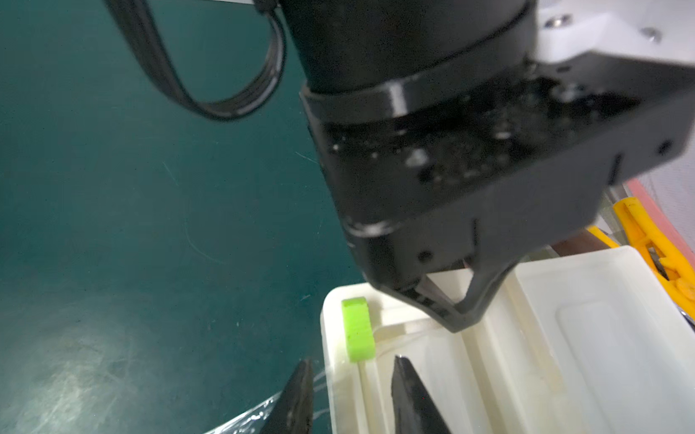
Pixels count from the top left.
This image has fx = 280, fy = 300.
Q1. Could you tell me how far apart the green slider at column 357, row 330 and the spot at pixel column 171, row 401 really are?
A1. About 5.0 inches.

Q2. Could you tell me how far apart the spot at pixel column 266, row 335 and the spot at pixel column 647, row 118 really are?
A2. About 7.8 inches.

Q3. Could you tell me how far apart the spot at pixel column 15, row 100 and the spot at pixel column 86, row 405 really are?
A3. About 10.6 inches.

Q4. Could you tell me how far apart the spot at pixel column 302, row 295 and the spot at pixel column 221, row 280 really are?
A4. About 2.3 inches.

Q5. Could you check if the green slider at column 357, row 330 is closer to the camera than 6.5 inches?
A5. yes

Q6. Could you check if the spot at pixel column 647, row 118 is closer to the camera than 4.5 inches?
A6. yes

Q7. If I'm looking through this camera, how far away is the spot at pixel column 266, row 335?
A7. 7.5 inches or so.

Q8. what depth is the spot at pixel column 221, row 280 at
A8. Somewhere near 8.0 inches.

